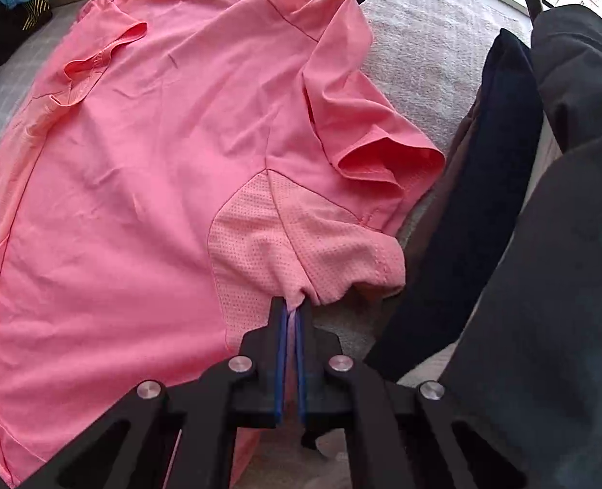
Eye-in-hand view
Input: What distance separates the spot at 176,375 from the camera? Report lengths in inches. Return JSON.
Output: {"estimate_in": 5.8}
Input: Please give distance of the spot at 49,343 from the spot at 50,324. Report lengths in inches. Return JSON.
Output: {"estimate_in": 0.6}
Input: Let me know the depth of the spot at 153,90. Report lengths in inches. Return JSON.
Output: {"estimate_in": 7.2}
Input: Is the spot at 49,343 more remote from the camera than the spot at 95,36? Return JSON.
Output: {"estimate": false}
